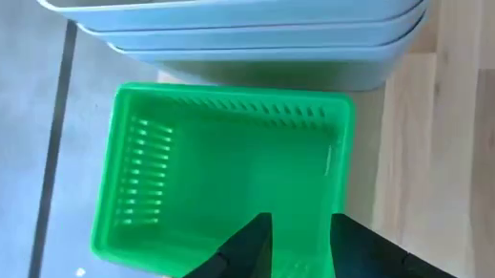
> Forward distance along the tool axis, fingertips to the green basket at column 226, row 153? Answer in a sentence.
In the pointing direction, the distance still to close between the jaws and the green basket at column 226, row 153 is 5.6 inches.
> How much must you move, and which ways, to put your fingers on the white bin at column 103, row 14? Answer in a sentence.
Reaching the white bin at column 103, row 14 means the fingers travel 3.7 inches to the left, 3.0 inches up and 2.5 inches forward.
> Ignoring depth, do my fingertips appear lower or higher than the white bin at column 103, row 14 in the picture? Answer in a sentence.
The fingertips are lower in the picture.
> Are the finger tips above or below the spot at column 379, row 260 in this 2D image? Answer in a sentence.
The finger tips appear above the spot at column 379, row 260 in the 2D image.
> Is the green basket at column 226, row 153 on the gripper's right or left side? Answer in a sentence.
The green basket at column 226, row 153 lies to the gripper's left.
